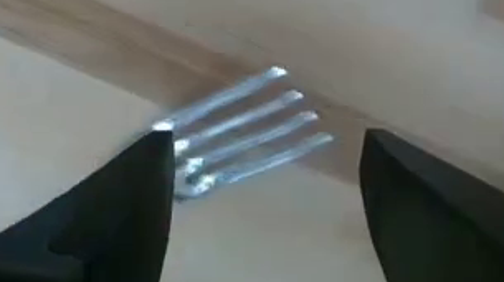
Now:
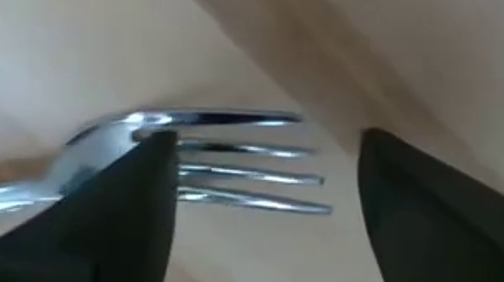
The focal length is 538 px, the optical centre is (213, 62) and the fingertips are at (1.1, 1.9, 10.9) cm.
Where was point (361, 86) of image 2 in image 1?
[195, 71]
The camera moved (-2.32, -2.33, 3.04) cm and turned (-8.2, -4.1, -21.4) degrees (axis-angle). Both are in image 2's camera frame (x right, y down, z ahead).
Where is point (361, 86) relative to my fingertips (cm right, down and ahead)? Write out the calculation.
Same point in image 1: (195, 71)
Lens distortion: small
With the camera's turn undone = (195, 71) rotated by (8.2, 4.1, 21.4) degrees = (245, -5)
Shift in x = 245 - 361 = -116 px
Pixels from centre = 245 - 213 = 32 px
Depth = (focal length × move right - pixels from centre × move ahead) / shift = (538 × (-2.32) - 32 × 3.04) / (-116) = (-1248.16 - 97.28) / (-116) = -1345.44 / (-116) = 11.6 cm
Right of the camera = (x - centre x) × depth / focal length = (361 - 213) × 11.6 / 538 = 3.2 cm
Down from the camera = (y - centre y) × depth / focal length = (86 - 62) × 11.6 / 538 = 0.5 cm
Offset = (right, down, depth) - fingertips = (3.2, 0.5, 11.6) - (1.1, 1.9, 10.9) = (2.1, -1.4, 0.7) cm
Between the fingers? maybe
